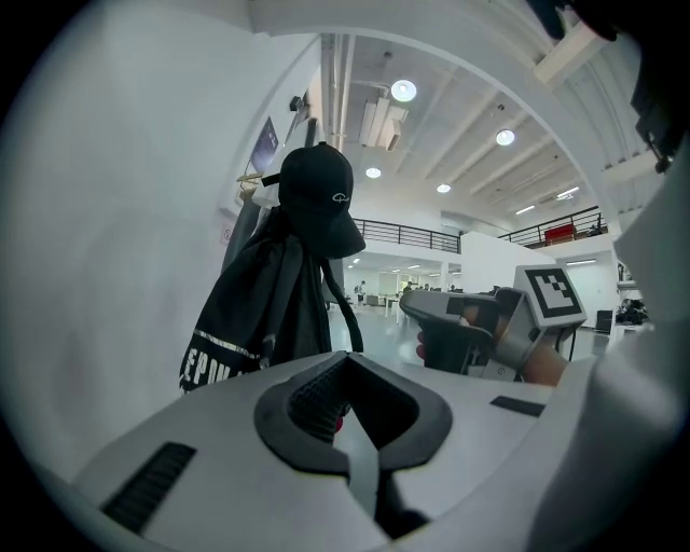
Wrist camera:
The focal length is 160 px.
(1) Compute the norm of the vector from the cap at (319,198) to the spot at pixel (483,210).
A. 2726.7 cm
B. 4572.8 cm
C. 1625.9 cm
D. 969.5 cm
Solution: D
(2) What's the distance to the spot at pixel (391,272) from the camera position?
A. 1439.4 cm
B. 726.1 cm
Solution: B
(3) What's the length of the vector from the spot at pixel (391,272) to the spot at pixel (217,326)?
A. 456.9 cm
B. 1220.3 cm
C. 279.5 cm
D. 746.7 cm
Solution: D
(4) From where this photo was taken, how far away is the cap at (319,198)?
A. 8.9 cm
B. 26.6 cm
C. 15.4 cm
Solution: B
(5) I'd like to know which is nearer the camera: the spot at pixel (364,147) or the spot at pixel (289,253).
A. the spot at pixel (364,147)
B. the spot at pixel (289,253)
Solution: B
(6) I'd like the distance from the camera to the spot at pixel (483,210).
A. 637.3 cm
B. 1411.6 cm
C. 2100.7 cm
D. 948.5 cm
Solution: A
